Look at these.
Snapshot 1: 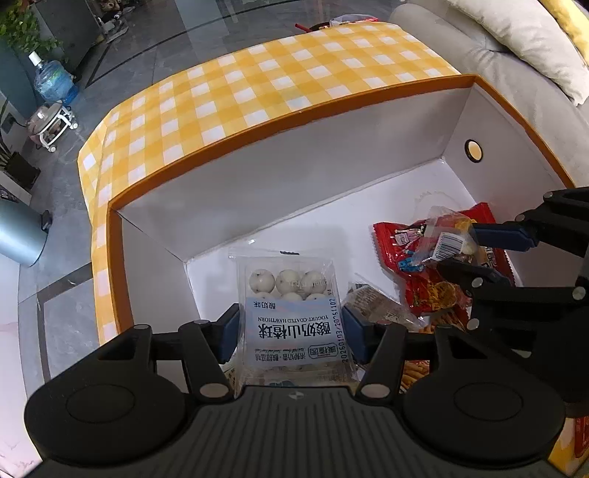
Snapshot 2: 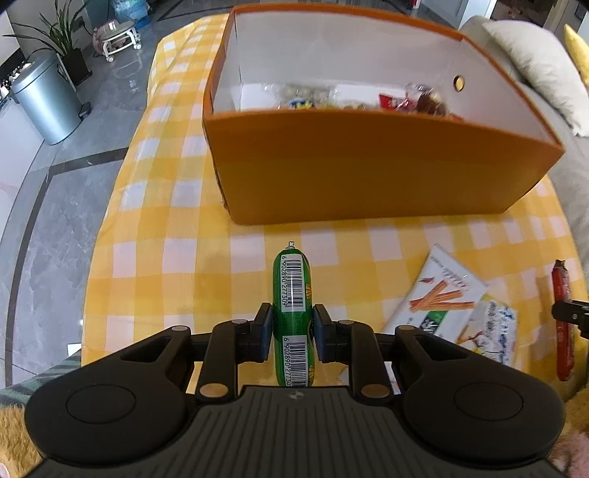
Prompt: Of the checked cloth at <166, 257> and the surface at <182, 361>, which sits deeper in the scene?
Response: the checked cloth at <166, 257>

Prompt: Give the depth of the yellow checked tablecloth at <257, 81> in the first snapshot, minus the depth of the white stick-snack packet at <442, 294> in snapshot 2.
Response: 14.6 centimetres

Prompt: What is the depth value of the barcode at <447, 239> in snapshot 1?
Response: 15.9 centimetres

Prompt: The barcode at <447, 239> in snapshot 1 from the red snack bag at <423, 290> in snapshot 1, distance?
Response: 4.6 centimetres

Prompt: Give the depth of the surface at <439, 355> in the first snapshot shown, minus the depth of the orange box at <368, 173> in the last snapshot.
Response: -10.1 centimetres

